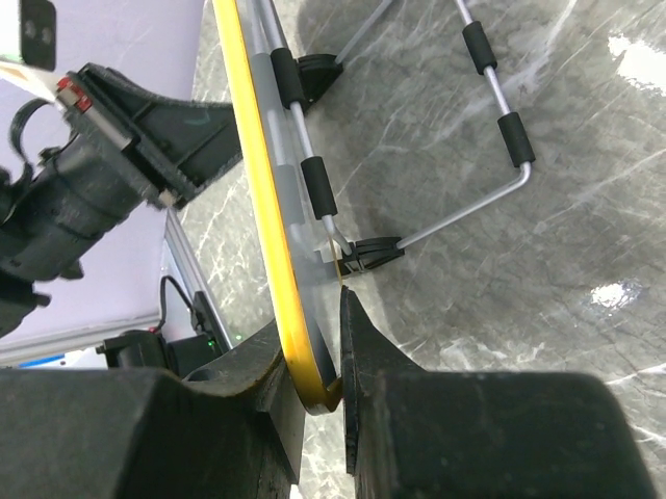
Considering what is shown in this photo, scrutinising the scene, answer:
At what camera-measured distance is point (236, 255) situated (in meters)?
0.510

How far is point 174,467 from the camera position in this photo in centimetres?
3.9

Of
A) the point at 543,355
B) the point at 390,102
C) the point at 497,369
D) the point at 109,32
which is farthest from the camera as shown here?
the point at 109,32

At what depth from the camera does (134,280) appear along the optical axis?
0.803m

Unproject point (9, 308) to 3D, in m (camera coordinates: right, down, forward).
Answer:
(-0.224, 0.041, 0.273)

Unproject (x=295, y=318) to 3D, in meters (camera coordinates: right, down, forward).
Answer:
(-0.010, 0.016, 0.091)

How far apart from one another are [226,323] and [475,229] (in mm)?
425

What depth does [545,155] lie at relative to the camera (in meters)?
0.196

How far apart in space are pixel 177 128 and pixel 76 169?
0.218ft

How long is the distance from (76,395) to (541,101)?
21.7 cm

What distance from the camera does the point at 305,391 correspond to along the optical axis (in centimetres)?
9.1

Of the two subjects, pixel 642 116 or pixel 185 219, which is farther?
pixel 185 219

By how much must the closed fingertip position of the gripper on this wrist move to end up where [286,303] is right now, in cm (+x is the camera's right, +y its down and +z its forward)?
(-0.7, -0.6, -5.8)

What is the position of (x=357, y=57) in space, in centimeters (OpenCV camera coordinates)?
(1.2, -13.8, 29.5)

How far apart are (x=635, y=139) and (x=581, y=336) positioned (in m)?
0.090

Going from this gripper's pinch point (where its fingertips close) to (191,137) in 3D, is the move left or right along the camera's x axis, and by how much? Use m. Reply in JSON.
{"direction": "left", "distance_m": 0.093}

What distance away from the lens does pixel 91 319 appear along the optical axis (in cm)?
80.7

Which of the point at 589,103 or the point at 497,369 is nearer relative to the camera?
the point at 589,103

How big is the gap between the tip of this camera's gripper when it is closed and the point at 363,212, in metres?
0.167

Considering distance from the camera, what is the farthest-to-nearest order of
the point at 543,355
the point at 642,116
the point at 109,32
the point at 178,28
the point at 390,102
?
the point at 178,28 > the point at 109,32 > the point at 390,102 > the point at 543,355 > the point at 642,116

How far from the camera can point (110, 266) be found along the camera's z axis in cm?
75.3

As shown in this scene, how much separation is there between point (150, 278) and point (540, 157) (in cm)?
79.5

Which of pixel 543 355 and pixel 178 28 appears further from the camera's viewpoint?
pixel 178 28

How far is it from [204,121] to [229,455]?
0.249 metres

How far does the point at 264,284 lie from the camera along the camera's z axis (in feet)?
1.497

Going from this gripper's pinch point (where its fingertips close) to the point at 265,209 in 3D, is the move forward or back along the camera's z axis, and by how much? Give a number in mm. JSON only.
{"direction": "back", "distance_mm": 55}

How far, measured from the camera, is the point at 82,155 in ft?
0.818
